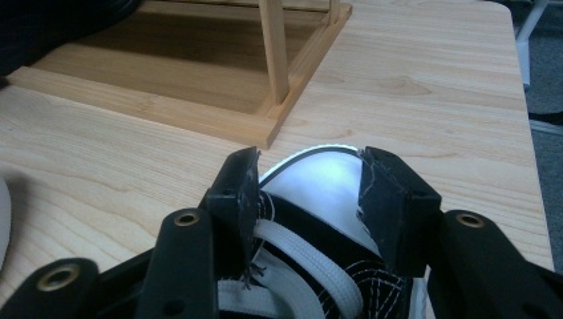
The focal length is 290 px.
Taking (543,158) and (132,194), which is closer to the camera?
(132,194)

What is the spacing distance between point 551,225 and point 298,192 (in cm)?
96.1

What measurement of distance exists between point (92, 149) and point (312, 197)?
191mm

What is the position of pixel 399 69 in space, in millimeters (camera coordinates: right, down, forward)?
(100, -76, 245)

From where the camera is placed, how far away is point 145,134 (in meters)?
0.218

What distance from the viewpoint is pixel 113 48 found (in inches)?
12.41

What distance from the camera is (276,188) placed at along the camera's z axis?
4.30 inches

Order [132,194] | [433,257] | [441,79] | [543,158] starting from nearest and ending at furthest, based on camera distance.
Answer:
[433,257], [132,194], [441,79], [543,158]

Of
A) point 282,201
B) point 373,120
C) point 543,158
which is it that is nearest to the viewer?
point 282,201

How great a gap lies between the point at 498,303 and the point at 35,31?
0.427 meters

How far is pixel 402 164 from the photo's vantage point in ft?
0.282

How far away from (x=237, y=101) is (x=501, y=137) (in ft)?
0.605

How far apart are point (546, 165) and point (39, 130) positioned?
1180 mm

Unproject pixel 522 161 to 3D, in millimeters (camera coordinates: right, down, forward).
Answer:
(144, 1, 171)

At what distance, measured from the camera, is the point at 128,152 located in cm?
20.7

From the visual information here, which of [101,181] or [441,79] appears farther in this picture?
[441,79]

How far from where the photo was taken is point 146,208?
0.173 metres

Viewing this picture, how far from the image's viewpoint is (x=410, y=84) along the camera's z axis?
230mm

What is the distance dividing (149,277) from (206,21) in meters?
0.345

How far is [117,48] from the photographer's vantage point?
314mm

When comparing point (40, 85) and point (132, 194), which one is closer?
point (132, 194)

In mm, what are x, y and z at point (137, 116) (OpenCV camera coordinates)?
(-116, -34, 232)

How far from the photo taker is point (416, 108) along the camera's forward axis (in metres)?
0.211
